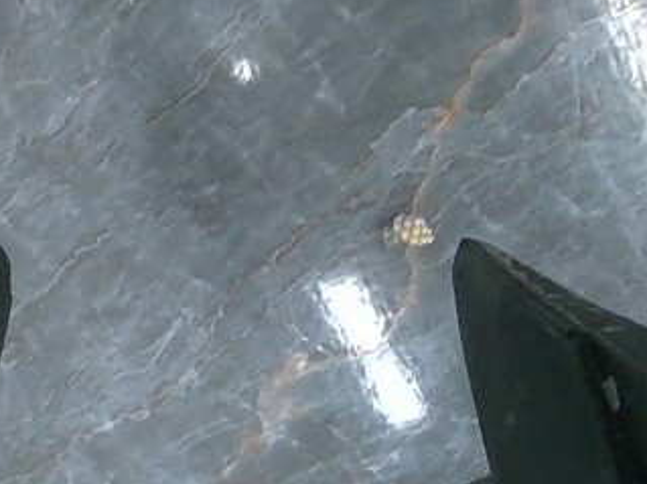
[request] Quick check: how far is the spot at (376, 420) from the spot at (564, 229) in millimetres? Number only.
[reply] 90
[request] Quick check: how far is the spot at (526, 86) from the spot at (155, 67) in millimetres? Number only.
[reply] 120
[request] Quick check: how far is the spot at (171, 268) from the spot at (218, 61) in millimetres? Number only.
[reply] 72
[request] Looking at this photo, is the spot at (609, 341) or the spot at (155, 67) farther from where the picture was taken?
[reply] spot at (155, 67)
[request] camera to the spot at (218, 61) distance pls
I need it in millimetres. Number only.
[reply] 254
